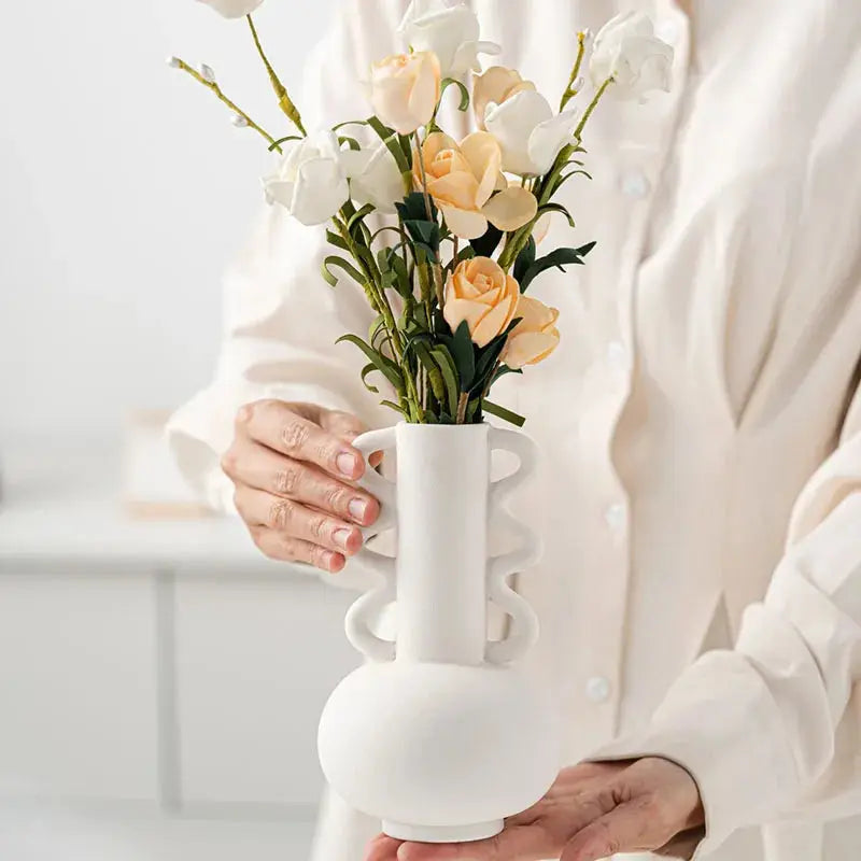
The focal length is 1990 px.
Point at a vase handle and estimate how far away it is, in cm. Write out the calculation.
Location: (511, 559)
Opposite edges: (511, 432), (511, 660)
Apparent size = 660 − 432 = 228 px
Real size ≈ 11.1 cm
Distance from the camera = focal length × real size / apparent size = 1990 × 11.1 / 228 = 96.9 cm
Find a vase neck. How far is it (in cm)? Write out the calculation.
Location: (442, 542)
Opposite edges: (442, 426), (442, 661)
Apparent size = 661 − 426 = 235 px
Real size ≈ 11.3 cm
Distance from the camera = focal length × real size / apparent size = 1990 × 11.3 / 235 = 95.7 cm
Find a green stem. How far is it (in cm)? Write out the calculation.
Location: (389, 322)
Opposite edges: (339, 219), (423, 417)
Apparent size = √((423 − 339)² + (417 − 219)²) = 215 px
Real size ≈ 10.1 cm
Distance from the camera = focal length × real size / apparent size = 1990 × 10.1 / 215 = 93.5 cm
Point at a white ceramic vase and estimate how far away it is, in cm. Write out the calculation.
Location: (443, 660)
Opposite edges: (437, 841), (450, 427)
Apparent size = √((450 − 437)² + (841 − 427)²) = 414 px
Real size ≈ 19.9 cm
Distance from the camera = focal length × real size / apparent size = 1990 × 19.9 / 414 = 95.7 cm
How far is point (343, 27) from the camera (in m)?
1.274
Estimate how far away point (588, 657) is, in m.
1.247
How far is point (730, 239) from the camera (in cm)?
117.6
